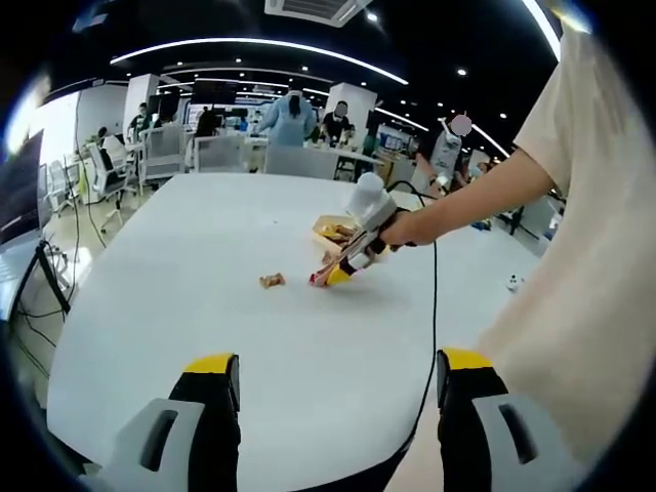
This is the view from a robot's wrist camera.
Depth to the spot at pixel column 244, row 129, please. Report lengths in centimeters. 505.1 centimeters
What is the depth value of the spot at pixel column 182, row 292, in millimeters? 310 millimeters
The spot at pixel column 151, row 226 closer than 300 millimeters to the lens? No
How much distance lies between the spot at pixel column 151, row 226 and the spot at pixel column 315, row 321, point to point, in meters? 0.521 meters
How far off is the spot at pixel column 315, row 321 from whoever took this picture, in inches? 13.4 inches
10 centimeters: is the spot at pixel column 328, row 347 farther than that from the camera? Yes
